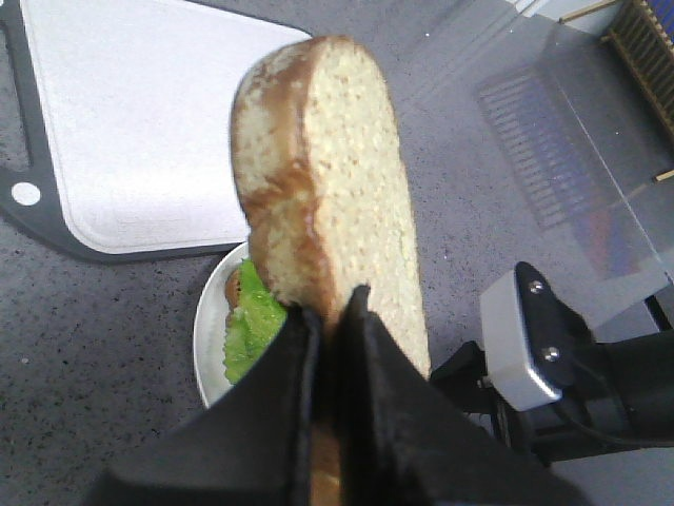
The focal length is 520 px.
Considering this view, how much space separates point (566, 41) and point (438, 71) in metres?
0.628

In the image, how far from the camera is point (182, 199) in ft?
1.251

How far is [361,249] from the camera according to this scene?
13.0cm

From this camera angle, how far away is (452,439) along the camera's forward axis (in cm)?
6.9

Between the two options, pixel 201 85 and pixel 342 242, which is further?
pixel 201 85

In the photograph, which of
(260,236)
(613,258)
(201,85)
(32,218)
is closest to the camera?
(260,236)

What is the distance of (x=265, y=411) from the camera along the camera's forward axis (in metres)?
0.075

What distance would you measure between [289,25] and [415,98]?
19.2 centimetres

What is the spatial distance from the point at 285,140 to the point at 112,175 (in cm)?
28.5

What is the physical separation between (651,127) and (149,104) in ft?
4.411

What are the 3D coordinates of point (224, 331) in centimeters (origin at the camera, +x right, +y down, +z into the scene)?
(-7.7, 6.9, 35.0)

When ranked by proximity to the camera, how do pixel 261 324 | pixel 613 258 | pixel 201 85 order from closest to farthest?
pixel 261 324, pixel 201 85, pixel 613 258

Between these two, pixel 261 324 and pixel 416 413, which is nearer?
pixel 416 413

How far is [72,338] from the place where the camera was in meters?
0.301

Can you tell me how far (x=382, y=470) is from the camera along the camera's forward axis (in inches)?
2.61

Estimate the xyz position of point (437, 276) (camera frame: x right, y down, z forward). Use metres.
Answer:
(0.103, 0.049, 0.533)

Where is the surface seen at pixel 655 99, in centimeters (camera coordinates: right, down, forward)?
(79.5, -32.5, 130.3)

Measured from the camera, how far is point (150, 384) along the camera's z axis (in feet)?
1.037

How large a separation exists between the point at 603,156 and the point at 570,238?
0.338 m

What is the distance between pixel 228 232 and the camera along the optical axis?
0.392 meters

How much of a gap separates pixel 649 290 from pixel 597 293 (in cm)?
18.5

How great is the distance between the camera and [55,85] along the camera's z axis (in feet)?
1.176

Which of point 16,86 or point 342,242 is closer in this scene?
point 342,242
